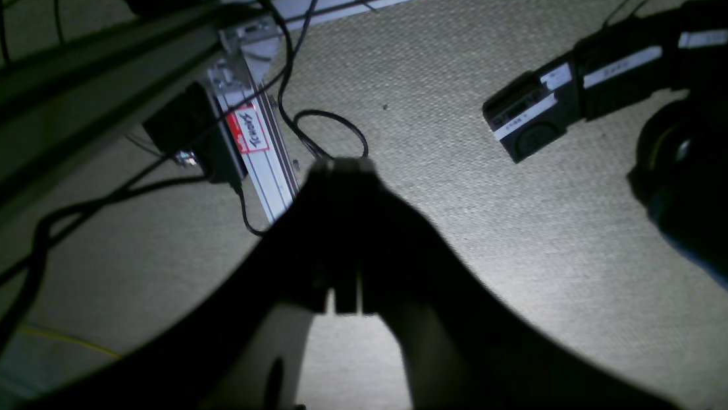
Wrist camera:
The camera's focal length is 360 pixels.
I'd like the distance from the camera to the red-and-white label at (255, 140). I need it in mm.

596mm

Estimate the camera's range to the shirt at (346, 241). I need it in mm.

No shirt in view, so I can't say.

